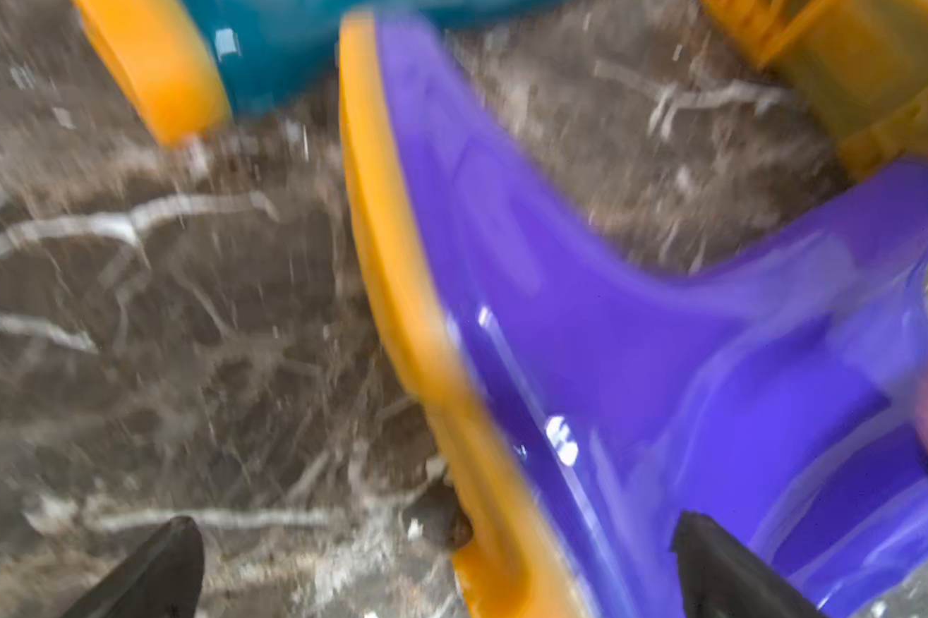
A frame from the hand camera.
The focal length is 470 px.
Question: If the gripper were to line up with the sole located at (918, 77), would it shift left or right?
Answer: Right.

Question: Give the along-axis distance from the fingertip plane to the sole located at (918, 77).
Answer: Approx. 6.9 inches.

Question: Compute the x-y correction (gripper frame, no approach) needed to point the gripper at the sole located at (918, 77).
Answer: Right: 8.9 inches / up: 2.6 inches.

